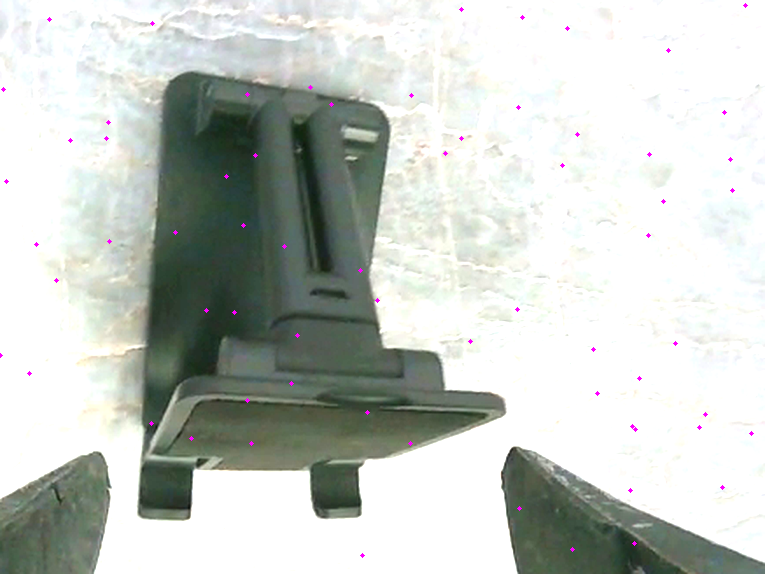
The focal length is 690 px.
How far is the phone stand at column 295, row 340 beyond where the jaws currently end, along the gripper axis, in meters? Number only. 0.018
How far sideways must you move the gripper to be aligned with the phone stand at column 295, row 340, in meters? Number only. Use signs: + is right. -0.002
